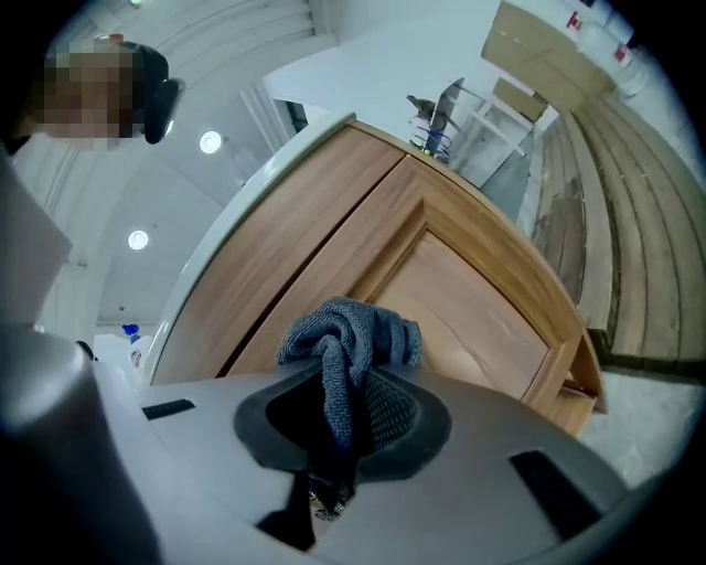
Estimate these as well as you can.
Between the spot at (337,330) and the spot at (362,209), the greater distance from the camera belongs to the spot at (362,209).
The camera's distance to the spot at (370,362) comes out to 8.8 centimetres.
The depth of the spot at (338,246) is 11.8 centimetres.
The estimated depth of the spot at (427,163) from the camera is 12.5 centimetres.
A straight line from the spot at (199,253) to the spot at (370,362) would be 17.2 centimetres long.
